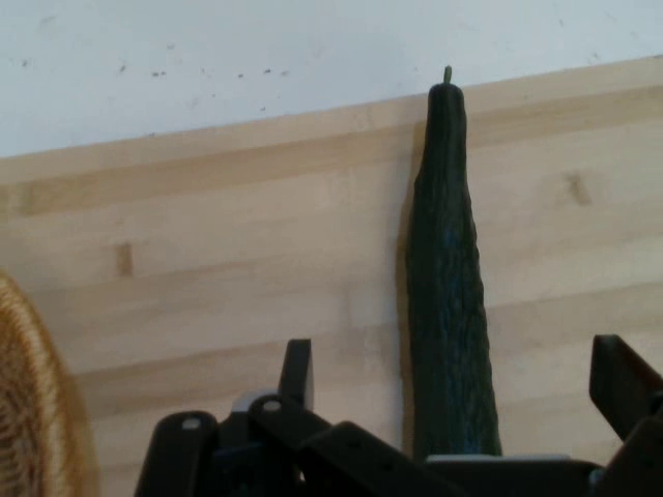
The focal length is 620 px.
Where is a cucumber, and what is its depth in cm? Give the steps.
Position in the image: (452, 375)
Opposite edges: (406, 266), (478, 261)
Apparent size = sqrt((478 - 406)**2 + (266 - 261)**2) = 72 px
Real size ~ 3.4 cm
Distance from the camera = focal length * real size / apparent size = 620 * 3.4 / 72 = 29.3 cm
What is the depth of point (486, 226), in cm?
34.1
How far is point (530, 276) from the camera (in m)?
0.326
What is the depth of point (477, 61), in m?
0.417
